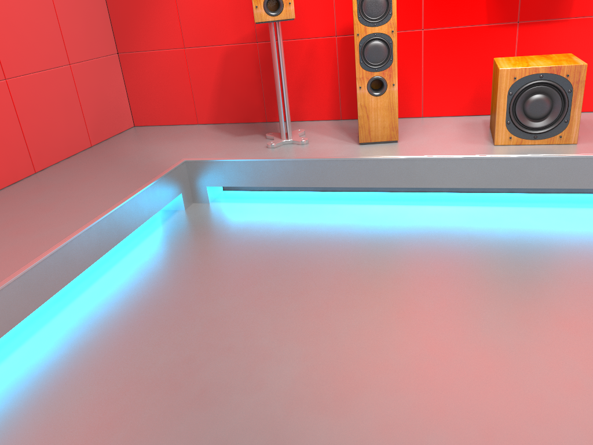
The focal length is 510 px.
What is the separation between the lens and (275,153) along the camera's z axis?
271 cm

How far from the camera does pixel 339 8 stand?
2.97 metres

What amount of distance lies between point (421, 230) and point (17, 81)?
85.8 inches

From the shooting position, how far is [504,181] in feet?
7.72

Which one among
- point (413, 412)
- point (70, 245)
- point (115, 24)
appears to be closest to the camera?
point (413, 412)

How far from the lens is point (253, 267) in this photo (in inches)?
83.3

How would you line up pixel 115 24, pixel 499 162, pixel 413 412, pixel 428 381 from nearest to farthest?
pixel 413 412, pixel 428 381, pixel 499 162, pixel 115 24

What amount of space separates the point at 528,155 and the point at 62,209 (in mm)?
2067

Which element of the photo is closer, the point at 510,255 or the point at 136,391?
the point at 136,391

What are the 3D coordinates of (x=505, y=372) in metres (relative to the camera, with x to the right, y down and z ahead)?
(0.58, 0.42, 1.42)

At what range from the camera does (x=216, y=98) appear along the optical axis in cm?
341

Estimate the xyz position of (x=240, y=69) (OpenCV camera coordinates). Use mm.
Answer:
(-357, -979, 3282)

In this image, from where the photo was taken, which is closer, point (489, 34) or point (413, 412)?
point (413, 412)

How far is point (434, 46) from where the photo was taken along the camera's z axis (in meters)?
2.92

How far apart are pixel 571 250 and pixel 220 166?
1683 millimetres

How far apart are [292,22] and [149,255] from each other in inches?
66.0

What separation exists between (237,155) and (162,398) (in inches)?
60.8

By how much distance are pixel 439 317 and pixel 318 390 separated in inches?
19.9

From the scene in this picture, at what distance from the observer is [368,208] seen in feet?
8.37

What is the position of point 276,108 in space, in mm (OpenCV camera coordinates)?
(-130, -738, 3329)

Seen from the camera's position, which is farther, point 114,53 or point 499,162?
point 114,53

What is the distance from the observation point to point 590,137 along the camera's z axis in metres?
2.45

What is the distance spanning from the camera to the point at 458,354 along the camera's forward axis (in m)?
1.51
